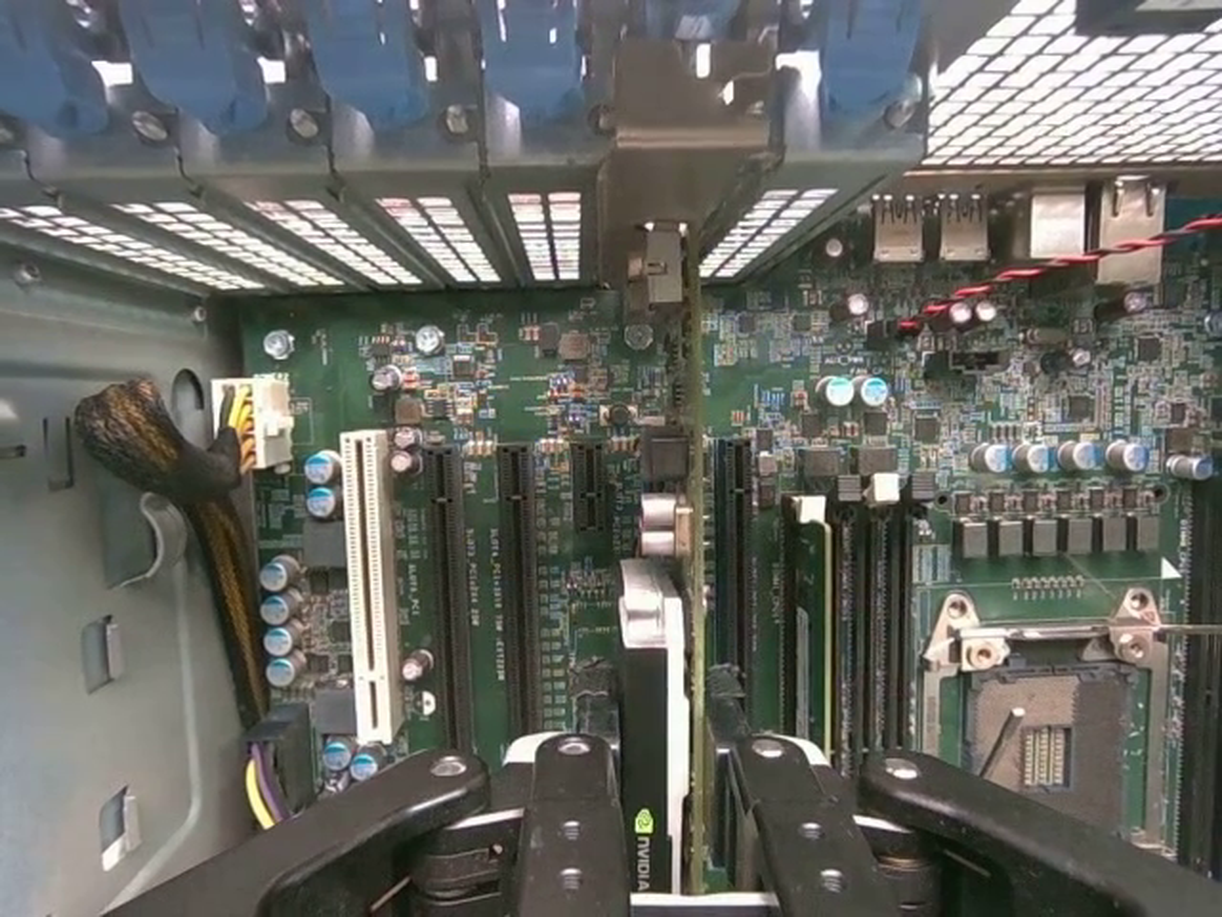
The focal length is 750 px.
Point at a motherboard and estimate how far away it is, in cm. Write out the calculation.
Location: (940, 533)
Edges: (254, 485), (1197, 549)
Size in pixels = sqrt((1197 - 254)**2 + (549 - 485)**2) = 945 px
True size ~ 27.9 cm
Distance = focal length * true size / size in pixels = 750 * 27.9 / 945 = 22.1 cm
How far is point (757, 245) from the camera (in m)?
0.16
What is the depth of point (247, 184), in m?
0.11
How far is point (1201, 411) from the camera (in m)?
0.22
